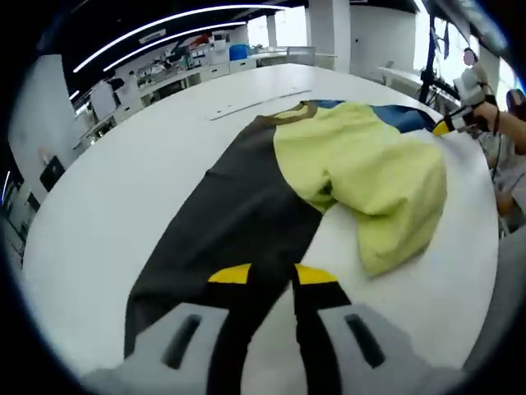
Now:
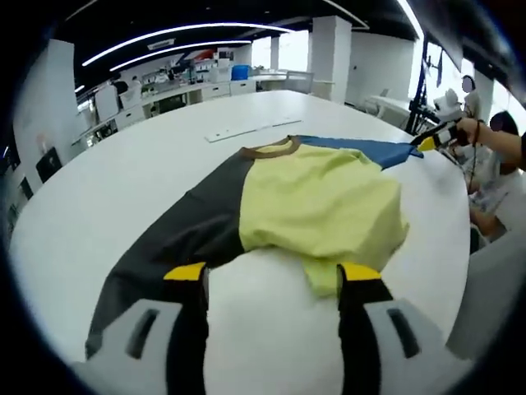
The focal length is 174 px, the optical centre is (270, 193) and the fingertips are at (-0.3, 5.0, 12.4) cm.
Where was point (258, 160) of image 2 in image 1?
[279, 126]
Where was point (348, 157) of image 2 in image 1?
[369, 114]
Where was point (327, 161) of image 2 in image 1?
[349, 120]
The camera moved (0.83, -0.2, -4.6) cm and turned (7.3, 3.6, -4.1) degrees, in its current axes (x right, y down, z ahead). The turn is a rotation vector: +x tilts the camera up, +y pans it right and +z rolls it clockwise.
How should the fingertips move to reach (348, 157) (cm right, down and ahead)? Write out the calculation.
Match in image 1: (369, 114)
Lens distortion: too large to triangulate
Depth by eye ≈ 27.9 cm
Right of the camera ≈ 13.5 cm
Down from the camera ≈ -6.3 cm
Offset = (right, down, depth) - fingertips = (13.5, -6.3, 27.9) - (-0.3, 5.0, 12.4) = (13.8, -11.3, 15.5) cm
Between the fingers? no
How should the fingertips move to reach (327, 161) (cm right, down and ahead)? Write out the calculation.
Match in image 1: (349, 120)
Lens distortion: too large to triangulate
Depth by eye ≈ 27.8 cm
Right of the camera ≈ 9.5 cm
Down from the camera ≈ -5.3 cm
Offset = (right, down, depth) - fingertips = (9.5, -5.3, 27.8) - (-0.3, 5.0, 12.4) = (9.8, -10.3, 15.4) cm
Between the fingers? no
